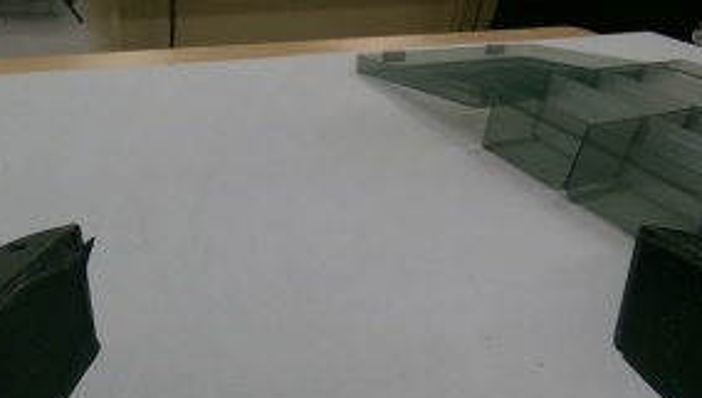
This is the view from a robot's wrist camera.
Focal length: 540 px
1. Distance of the spot at x=137, y=122 from the lens (mm)?
316 millimetres
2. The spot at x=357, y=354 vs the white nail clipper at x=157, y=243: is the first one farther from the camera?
This image doesn't seem to have a white nail clipper in it.
